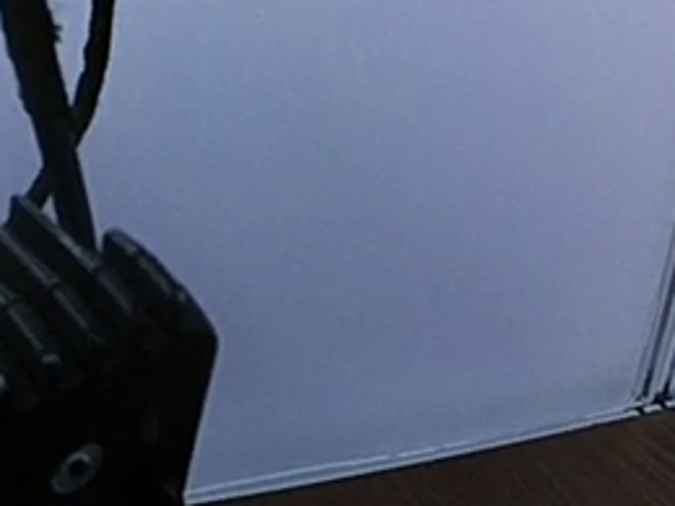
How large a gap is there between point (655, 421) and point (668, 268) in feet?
0.489

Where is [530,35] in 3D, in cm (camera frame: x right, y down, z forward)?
(14.7, -16.9, 65.4)

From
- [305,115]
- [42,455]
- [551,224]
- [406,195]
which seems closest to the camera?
[42,455]

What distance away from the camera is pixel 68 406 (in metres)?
0.080

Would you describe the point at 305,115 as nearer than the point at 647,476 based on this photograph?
Yes

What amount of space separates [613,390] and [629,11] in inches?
14.86

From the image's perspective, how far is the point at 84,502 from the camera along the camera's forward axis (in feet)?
0.293

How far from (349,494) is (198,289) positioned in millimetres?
192

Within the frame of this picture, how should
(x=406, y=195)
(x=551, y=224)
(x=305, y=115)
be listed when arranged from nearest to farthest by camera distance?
(x=305, y=115)
(x=406, y=195)
(x=551, y=224)

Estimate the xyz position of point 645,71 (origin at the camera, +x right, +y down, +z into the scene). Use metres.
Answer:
(0.260, -0.157, 0.708)

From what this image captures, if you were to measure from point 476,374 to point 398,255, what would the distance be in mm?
151

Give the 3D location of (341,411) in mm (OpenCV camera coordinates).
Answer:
(3, 131, 724)

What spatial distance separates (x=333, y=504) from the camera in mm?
640

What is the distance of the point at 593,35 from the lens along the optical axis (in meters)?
0.674

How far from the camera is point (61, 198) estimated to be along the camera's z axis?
0.098m

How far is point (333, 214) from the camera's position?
0.652 m

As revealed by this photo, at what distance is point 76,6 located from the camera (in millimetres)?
519

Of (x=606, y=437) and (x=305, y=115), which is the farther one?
(x=606, y=437)

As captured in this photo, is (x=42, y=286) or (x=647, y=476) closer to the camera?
(x=42, y=286)

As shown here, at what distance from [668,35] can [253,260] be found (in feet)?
1.306

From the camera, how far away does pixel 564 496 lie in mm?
665

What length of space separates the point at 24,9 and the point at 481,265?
2.113 ft

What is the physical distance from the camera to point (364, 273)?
0.681m
